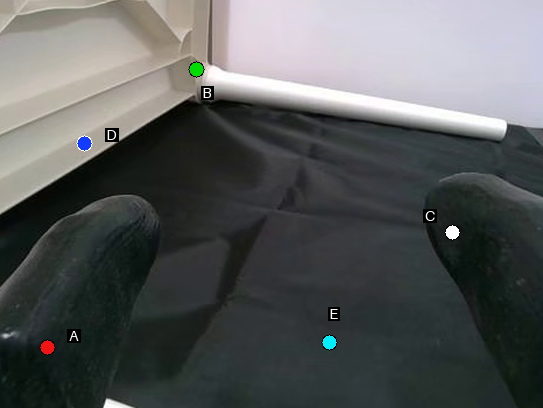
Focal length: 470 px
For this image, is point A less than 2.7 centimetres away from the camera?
No.
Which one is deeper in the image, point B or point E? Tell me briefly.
For point E versus point B, the deeper object is point B.
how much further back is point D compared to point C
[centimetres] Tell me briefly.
Compared with point C, point D is farther from the lens by 26.7 centimetres.
